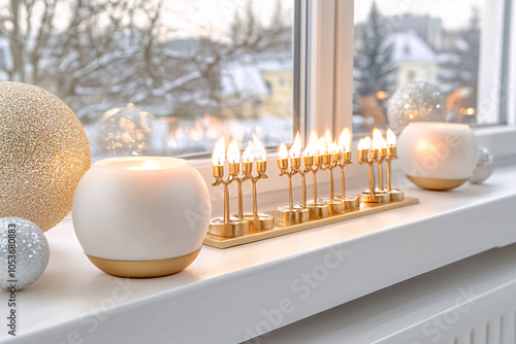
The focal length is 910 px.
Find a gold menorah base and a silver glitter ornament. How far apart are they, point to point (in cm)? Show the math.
Gold menorah base: at (305, 226), depth ≈ 95.6 cm
Silver glitter ornament: at (416, 105), depth ≈ 122.6 cm
Difference across the image ≈ 21.9 cm
Depth difference = 122.6 - 95.6 = 27.0 cm
Total distance = √(difference across the image² + depth difference²) = √(21.9² + 27.0²) = 34.8 cm
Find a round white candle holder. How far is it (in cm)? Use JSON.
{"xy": [141, 215], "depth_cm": 76.7}
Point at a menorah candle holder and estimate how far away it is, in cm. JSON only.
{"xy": [228, 220], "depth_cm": 91.3}
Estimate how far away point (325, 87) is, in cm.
118.2
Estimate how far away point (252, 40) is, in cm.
122.2
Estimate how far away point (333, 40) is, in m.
1.181
